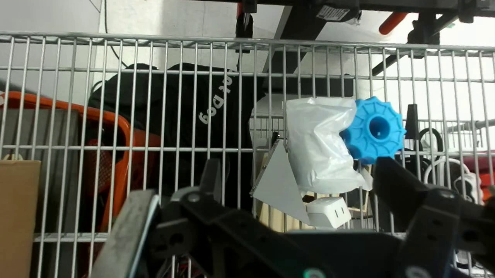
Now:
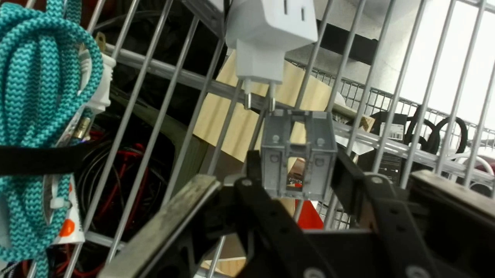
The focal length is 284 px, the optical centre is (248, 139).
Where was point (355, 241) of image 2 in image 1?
on the gripper
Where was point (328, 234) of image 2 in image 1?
on the gripper
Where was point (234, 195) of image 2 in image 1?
on the gripper
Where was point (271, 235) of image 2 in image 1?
on the gripper
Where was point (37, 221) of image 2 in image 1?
out of view
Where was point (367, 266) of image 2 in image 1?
on the gripper
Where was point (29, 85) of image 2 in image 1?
out of view
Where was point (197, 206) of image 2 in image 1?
on the gripper
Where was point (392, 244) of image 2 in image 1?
on the gripper
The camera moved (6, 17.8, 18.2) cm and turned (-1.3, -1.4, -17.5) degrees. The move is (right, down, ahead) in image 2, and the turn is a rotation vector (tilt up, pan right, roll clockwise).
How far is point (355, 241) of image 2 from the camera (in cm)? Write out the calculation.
Match in image 1: it moves with the camera, so can't triangulate
Depth by eye ≈ 9.2 cm
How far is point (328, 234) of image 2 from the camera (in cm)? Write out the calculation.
Match in image 1: it moves with the camera, so can't triangulate
Depth by eye ≈ 9.5 cm
